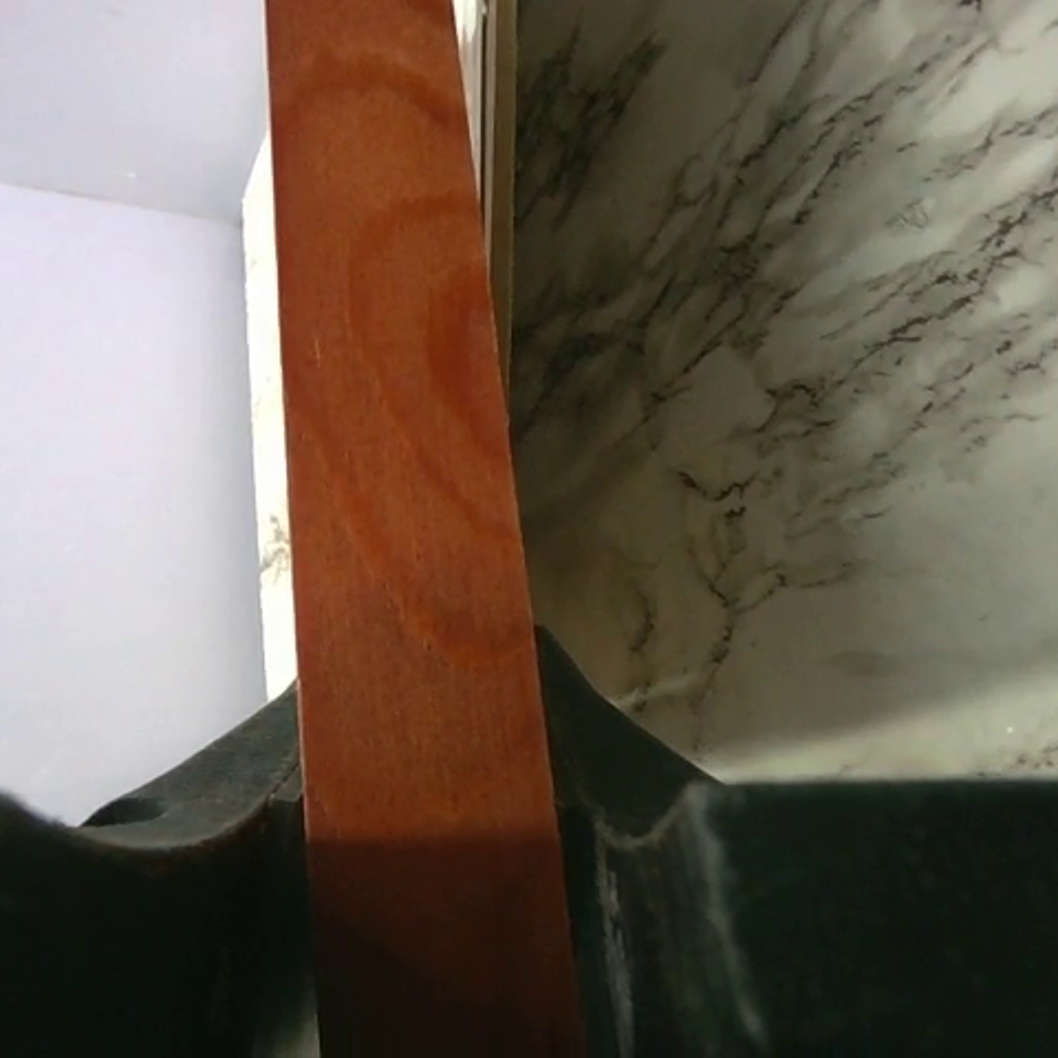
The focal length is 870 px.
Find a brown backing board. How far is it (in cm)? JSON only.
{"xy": [441, 946], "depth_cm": 7.4}
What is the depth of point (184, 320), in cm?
81.8
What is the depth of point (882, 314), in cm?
19.2
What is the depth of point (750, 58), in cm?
23.1
